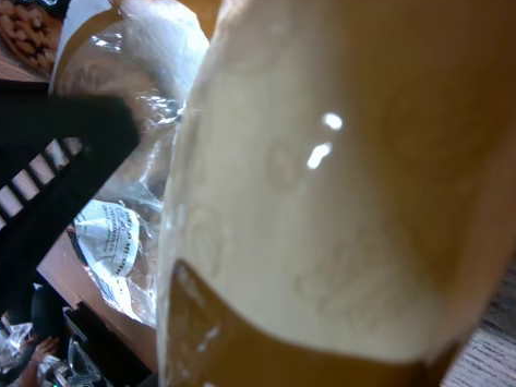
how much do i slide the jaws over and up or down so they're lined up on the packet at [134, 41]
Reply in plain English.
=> Shift it 0.046 meters to the left and 0.068 meters up.
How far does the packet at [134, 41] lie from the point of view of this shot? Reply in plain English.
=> Approximately 0.100 meters.
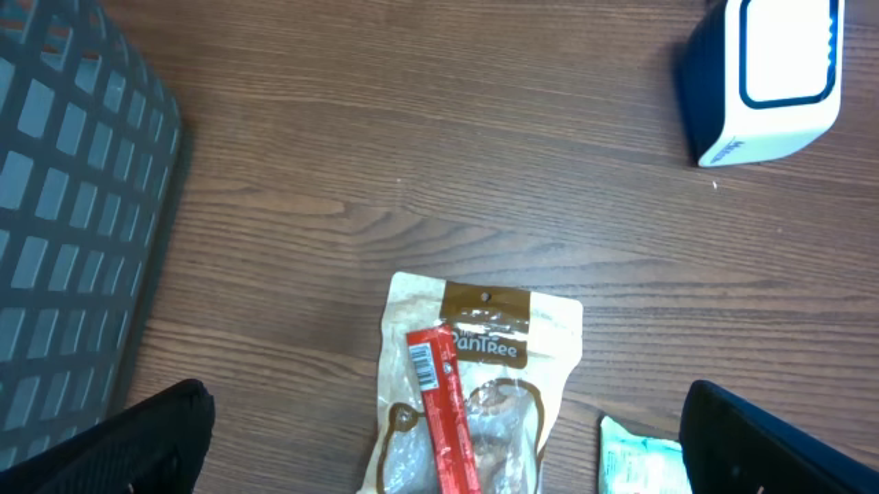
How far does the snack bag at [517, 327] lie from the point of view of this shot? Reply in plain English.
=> Approximately 0.342 meters.
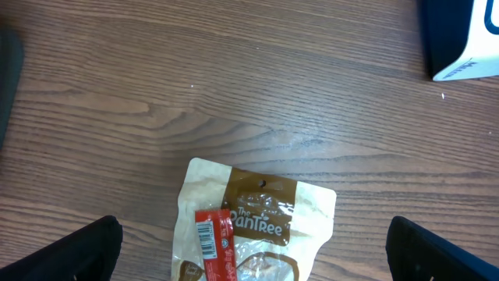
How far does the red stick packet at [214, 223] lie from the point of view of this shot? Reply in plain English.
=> Approximately 0.231 meters.
